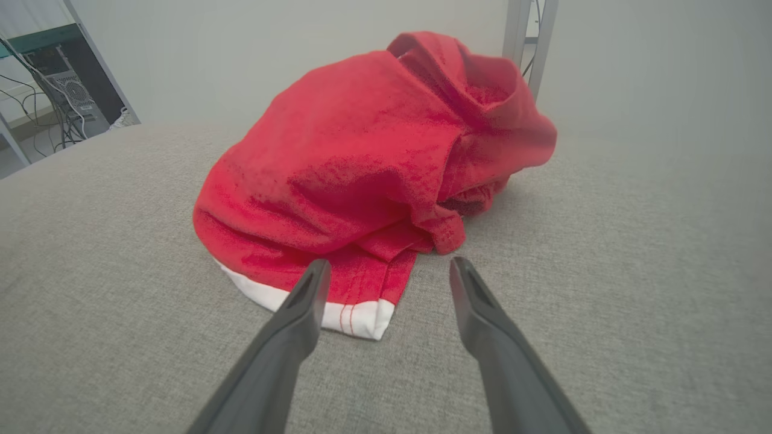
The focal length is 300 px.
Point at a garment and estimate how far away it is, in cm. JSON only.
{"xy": [361, 157], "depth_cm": 11.8}
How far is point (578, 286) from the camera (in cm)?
14.2
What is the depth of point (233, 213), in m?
0.153
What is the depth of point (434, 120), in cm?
12.0
